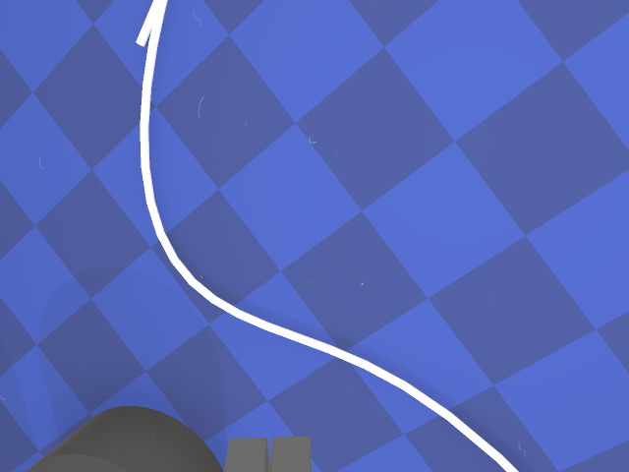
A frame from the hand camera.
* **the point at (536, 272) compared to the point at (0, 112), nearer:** point at (536, 272)
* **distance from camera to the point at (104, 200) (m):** 0.28
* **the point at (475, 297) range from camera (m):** 0.24
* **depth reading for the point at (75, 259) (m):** 0.29
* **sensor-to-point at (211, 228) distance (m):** 0.27
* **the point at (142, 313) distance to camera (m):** 0.29
